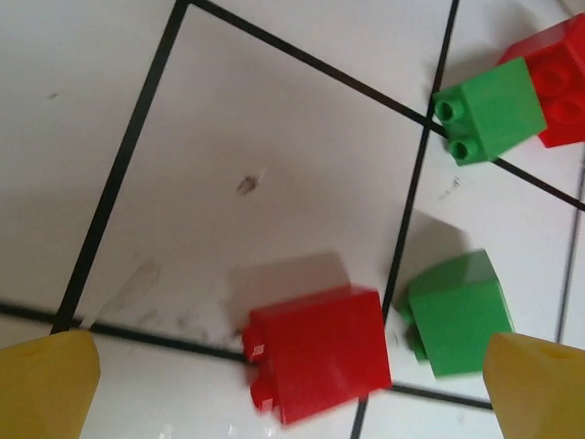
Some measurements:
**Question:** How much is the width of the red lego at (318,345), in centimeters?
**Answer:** 4.0

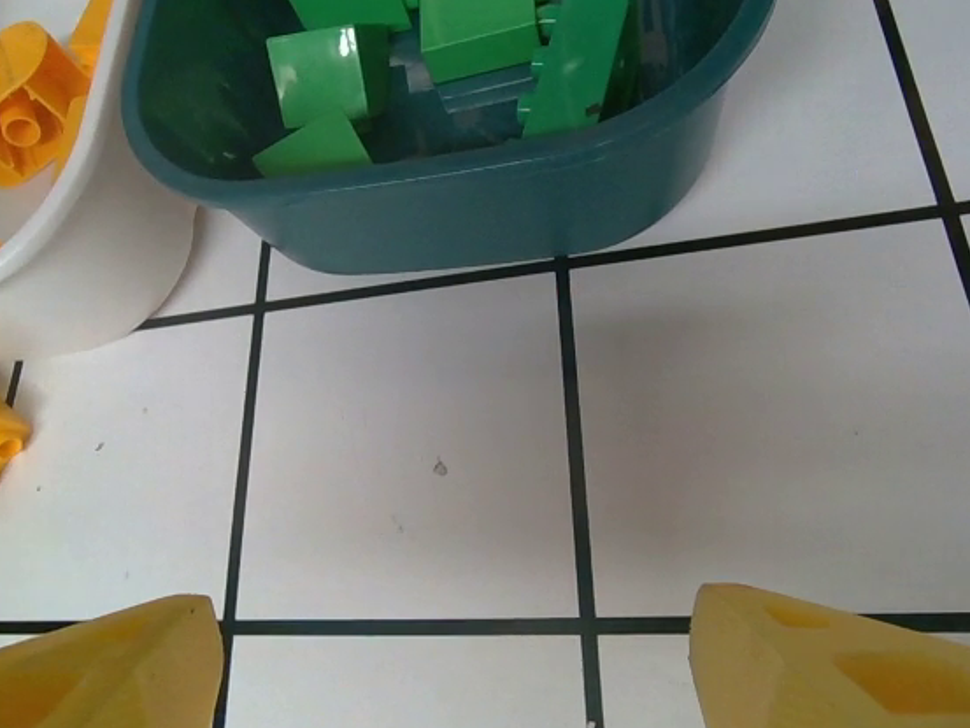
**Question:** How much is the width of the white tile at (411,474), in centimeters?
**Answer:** 9.3

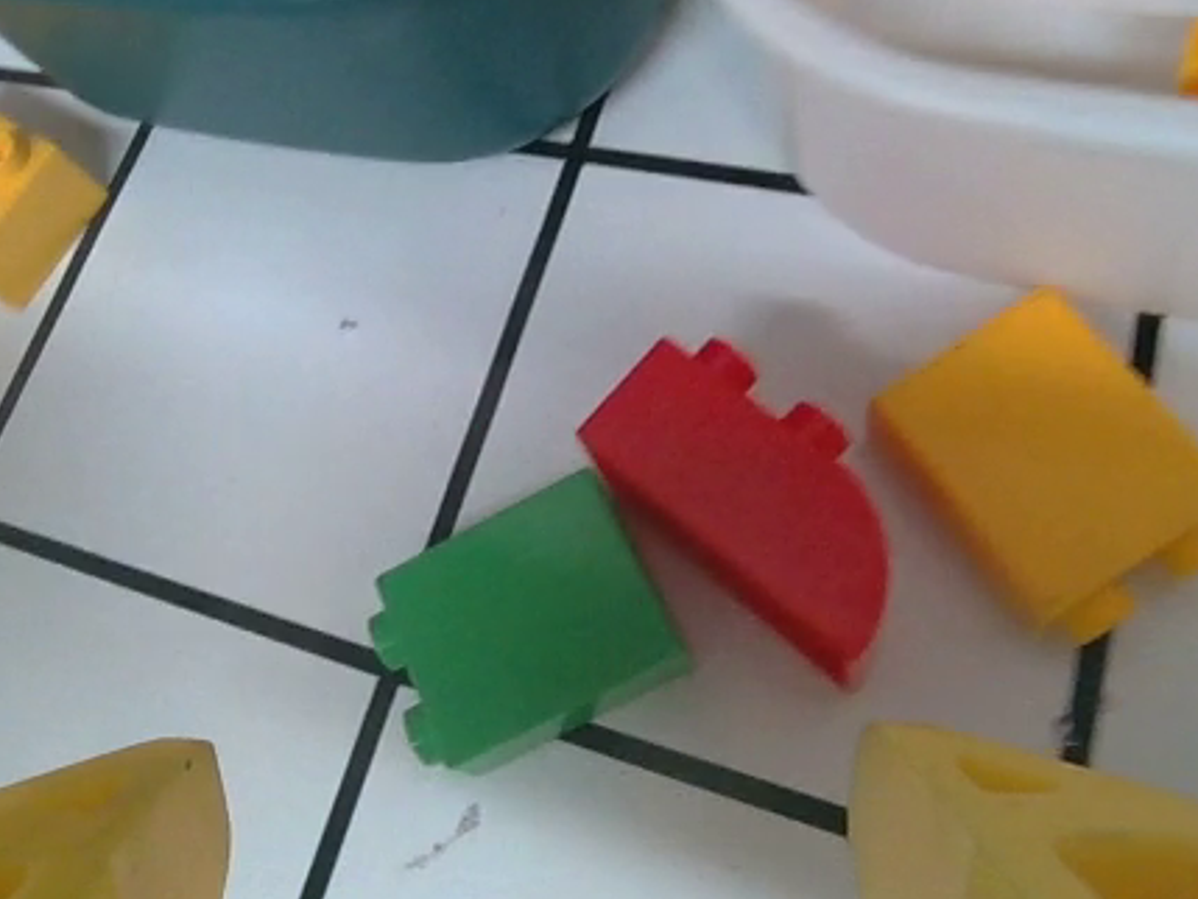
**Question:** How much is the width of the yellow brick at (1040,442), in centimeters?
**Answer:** 3.2

